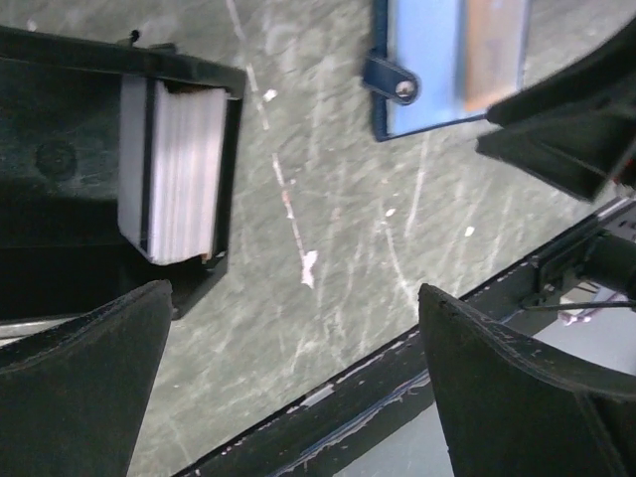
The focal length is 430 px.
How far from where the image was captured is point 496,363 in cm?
8.7

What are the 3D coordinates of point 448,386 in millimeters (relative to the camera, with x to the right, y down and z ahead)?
(36, 40, 117)

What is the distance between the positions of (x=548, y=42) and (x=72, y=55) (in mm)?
387

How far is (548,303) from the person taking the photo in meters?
0.528

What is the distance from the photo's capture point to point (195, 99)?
197 millimetres

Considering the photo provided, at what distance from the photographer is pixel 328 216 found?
12.93 inches

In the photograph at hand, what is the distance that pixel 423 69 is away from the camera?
31.0 centimetres

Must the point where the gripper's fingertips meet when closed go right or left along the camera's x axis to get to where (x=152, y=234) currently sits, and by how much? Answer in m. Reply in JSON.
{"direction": "left", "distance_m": 0.073}

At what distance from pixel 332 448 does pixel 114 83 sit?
0.376 meters

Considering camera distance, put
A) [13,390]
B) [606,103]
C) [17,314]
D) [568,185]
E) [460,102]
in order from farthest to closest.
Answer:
[460,102], [568,185], [606,103], [17,314], [13,390]

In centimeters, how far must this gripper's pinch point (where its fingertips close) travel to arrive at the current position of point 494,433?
7.9

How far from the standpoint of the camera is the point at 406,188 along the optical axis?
0.358m

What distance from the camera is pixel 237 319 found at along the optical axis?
1.052ft

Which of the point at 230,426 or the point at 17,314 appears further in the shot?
the point at 230,426

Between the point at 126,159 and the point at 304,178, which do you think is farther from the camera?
the point at 304,178

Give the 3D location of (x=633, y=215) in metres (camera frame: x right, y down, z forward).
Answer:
(0.412, -0.030, 0.562)

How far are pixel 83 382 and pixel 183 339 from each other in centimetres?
22.1

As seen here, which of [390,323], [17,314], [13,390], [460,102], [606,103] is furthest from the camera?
[390,323]

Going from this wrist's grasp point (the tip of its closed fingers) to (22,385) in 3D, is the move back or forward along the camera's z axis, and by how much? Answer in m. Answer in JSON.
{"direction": "back", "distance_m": 0.077}

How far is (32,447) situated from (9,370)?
15mm

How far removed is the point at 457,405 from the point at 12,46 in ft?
0.582

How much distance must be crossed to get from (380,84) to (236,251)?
150 mm

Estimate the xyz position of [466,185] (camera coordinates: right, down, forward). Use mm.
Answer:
(135, -48, 393)

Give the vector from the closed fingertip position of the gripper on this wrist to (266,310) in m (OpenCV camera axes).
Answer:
(-0.031, 0.037, 0.183)

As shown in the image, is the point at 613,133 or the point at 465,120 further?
the point at 465,120

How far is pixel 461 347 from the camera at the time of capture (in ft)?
0.350

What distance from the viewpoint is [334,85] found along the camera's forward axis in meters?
0.292
